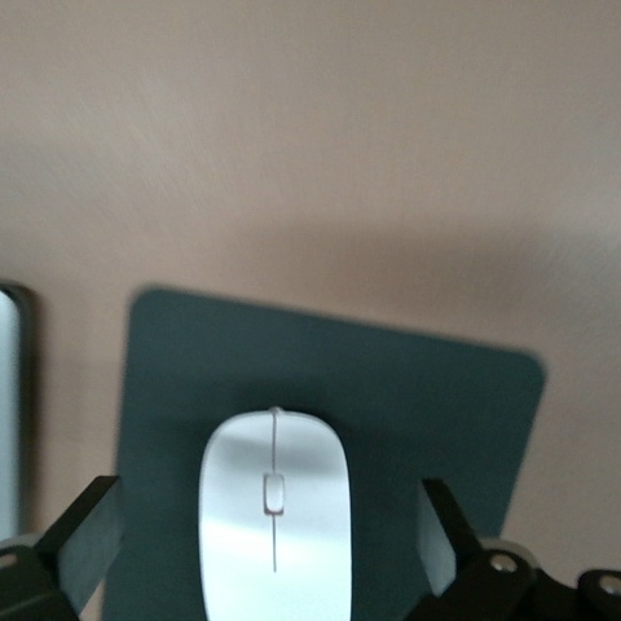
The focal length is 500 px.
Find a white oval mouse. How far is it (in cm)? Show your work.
Location: (276, 549)
Edges: (199, 514), (349, 514)
Apparent size = 349 - 199 = 150 px
True size ~ 5.5 cm
Depth = focal length * true size / apparent size = 500 * 5.5 / 150 = 18.3 cm
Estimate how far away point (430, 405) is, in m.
0.197
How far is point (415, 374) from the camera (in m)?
0.195
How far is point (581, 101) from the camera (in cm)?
17.3
